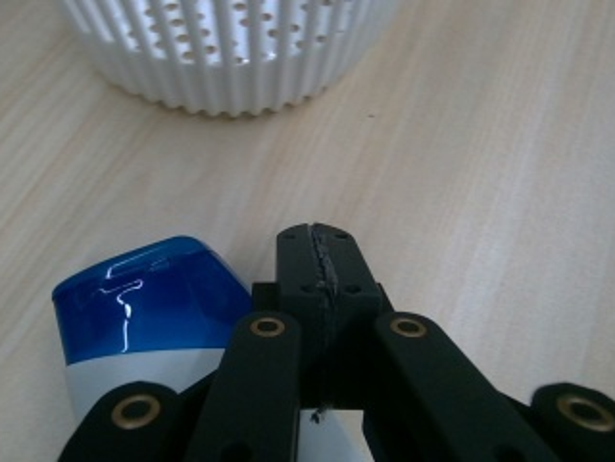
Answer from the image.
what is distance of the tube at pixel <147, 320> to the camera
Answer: Roughly 9.7 centimeters
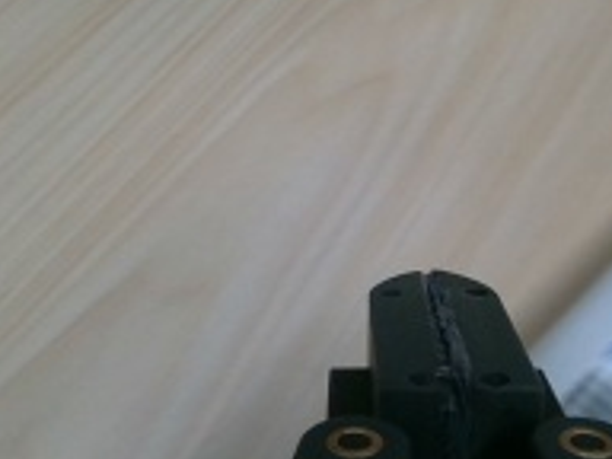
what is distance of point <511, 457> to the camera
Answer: Roughly 7.5 centimeters
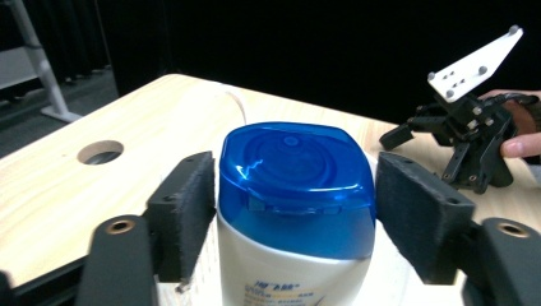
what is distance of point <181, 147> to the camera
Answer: Roughly 34.7 centimeters
